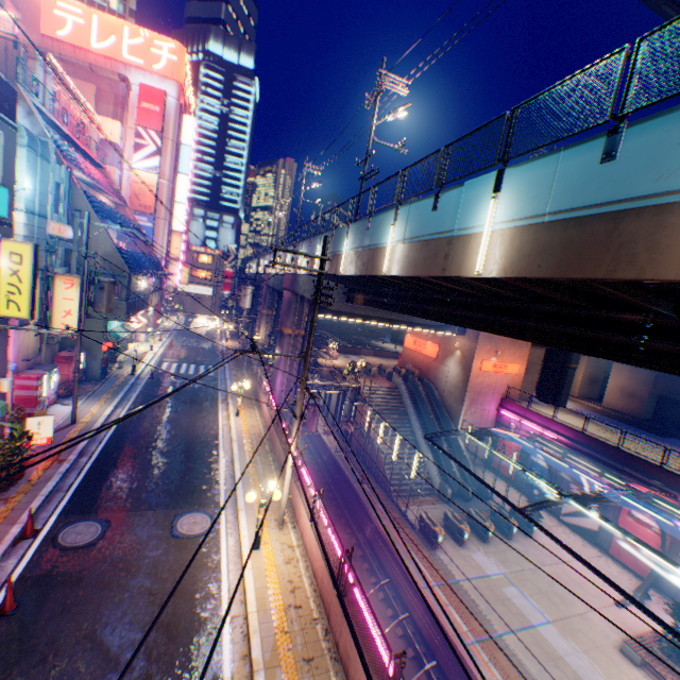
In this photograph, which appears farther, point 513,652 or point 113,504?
point 513,652

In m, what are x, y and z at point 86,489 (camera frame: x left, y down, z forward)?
(9.29, 5.47, 12.46)

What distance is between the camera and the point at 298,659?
7.79 meters

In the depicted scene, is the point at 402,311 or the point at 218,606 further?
the point at 402,311

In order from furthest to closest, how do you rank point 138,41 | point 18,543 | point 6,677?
point 138,41, point 18,543, point 6,677

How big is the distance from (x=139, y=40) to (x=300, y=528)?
50.7 m

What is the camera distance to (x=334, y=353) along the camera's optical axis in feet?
137

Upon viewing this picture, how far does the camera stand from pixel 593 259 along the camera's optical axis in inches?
231

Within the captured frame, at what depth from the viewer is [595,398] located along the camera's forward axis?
47.4 meters

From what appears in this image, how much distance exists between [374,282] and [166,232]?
112 ft

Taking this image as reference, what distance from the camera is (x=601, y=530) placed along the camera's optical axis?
2366 cm

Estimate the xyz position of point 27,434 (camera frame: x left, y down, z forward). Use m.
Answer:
(12.01, 3.61, 13.05)

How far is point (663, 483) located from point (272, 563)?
24.4m

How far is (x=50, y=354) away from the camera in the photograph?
757 inches

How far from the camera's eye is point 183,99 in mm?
41500

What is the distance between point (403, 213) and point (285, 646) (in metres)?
13.0

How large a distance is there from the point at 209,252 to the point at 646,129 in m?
69.2

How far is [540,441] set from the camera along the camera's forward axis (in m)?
24.4

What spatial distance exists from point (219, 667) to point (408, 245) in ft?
40.6

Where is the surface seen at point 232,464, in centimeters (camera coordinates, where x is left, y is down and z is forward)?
(497, 575, 1567)

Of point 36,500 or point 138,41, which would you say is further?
point 138,41

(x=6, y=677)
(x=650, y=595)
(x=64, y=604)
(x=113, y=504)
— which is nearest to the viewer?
(x=6, y=677)

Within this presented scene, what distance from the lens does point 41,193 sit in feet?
50.6
